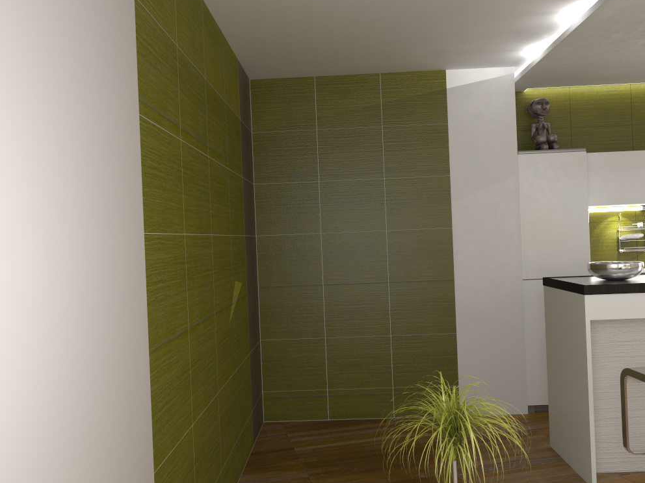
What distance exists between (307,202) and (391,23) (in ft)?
5.21

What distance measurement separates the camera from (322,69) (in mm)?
4424

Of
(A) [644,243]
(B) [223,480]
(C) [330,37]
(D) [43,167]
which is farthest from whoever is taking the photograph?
(A) [644,243]

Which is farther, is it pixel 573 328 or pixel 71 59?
pixel 573 328

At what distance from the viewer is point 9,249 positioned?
3.91 ft

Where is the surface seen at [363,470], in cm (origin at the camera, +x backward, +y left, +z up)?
(-358, -25, -143)

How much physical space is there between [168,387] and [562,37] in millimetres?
3199

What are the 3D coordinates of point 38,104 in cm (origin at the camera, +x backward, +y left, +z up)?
(-133, 66, 32)

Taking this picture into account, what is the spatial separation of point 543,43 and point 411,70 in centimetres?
99

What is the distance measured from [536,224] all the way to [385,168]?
1.27 metres

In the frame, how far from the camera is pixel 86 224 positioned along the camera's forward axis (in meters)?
1.56

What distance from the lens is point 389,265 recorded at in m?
4.59

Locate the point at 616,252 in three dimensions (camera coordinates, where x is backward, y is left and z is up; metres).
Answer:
(-4.99, -2.54, -0.09)

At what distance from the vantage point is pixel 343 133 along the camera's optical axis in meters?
4.59

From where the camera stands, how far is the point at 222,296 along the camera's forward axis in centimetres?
326

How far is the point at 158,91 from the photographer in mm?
2237

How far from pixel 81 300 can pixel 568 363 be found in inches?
116

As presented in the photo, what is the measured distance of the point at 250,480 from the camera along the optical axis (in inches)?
138

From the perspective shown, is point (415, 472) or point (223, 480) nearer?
point (223, 480)

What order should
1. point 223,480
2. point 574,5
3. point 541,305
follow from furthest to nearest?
1. point 541,305
2. point 574,5
3. point 223,480

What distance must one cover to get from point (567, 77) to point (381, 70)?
4.94 ft

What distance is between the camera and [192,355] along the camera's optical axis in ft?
8.42

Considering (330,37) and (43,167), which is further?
(330,37)
